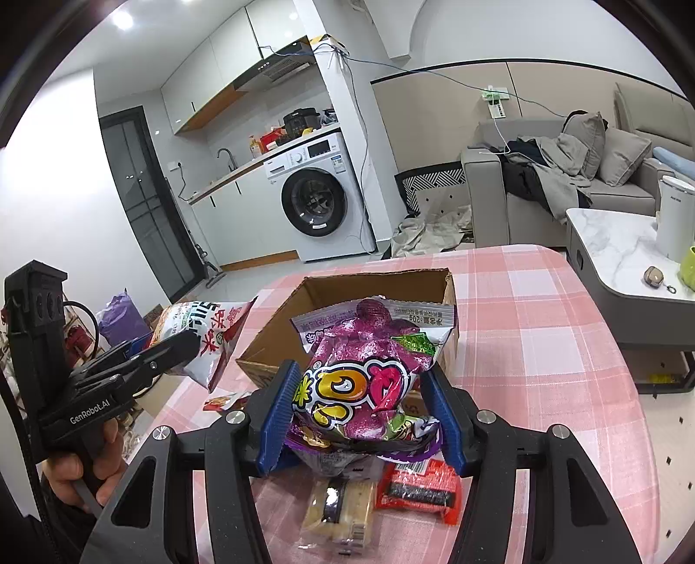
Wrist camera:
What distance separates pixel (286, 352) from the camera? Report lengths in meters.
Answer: About 0.308 meters from the camera.
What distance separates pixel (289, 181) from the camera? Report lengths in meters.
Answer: About 1.751 meters from the camera.
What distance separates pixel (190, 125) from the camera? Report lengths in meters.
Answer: About 2.165 meters from the camera.
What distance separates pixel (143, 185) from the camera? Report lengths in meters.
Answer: About 1.987 meters from the camera.
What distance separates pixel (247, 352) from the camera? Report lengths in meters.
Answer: About 0.265 meters from the camera.
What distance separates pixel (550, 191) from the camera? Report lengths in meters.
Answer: About 0.962 meters from the camera.
